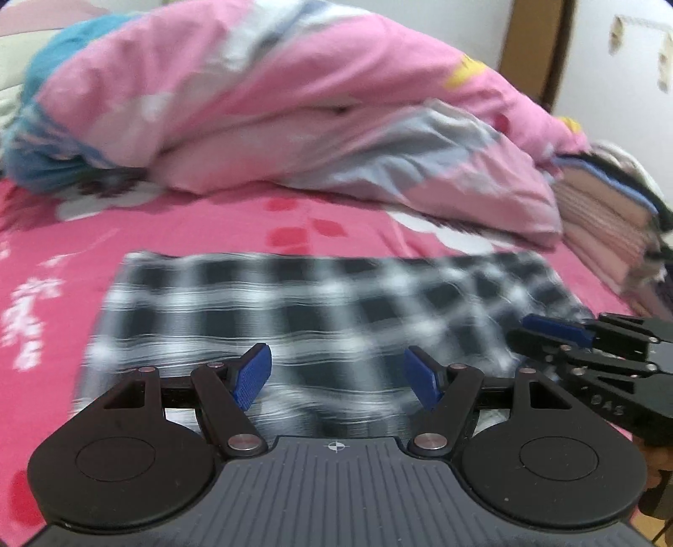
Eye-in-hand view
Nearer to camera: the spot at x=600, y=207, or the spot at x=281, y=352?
The spot at x=281, y=352 is nearer.

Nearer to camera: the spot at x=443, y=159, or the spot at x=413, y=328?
The spot at x=413, y=328 is nearer.

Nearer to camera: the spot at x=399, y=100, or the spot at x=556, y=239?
The spot at x=399, y=100 is nearer.

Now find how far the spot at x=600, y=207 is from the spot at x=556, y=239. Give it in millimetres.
Somewhere around 136mm.

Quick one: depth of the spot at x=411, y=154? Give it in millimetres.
Around 456mm.

